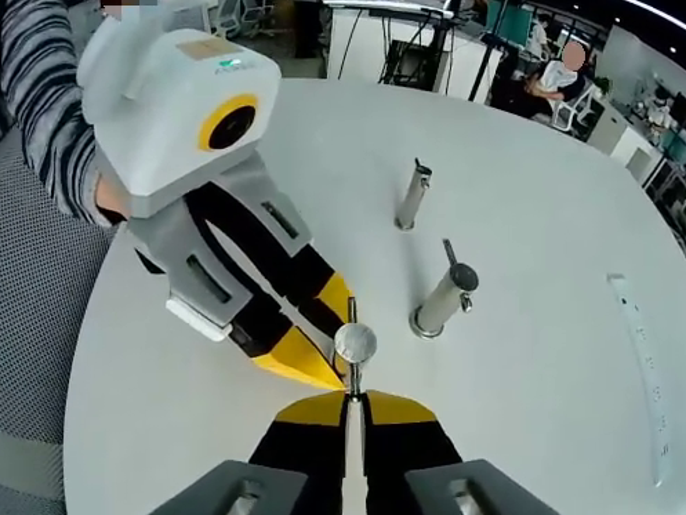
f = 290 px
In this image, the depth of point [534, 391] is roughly 7 inches.
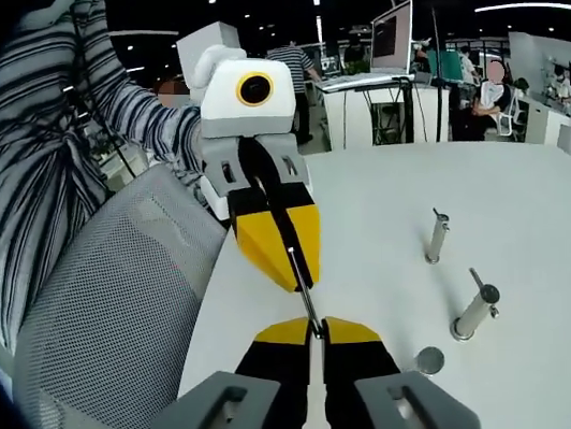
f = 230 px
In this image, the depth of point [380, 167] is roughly 17 inches.
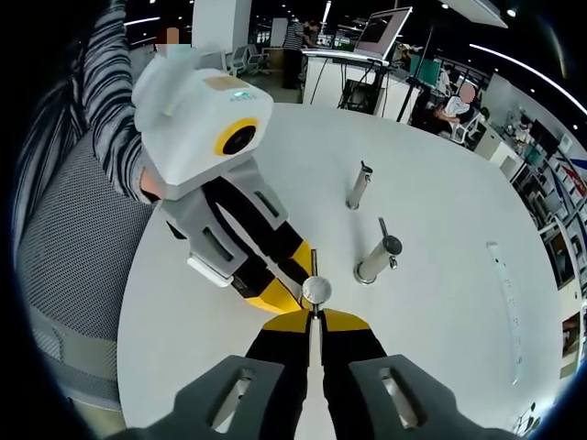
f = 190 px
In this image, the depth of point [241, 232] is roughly 8 inches.
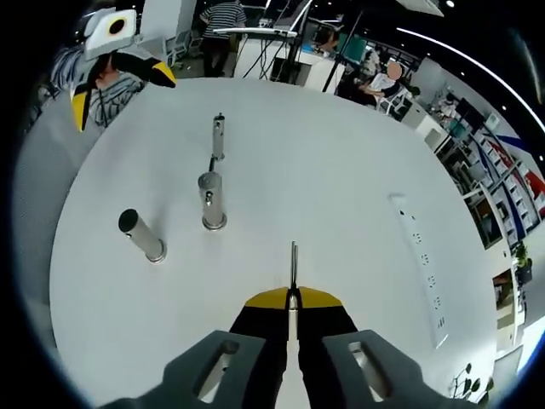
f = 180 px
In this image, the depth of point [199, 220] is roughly 7 inches.
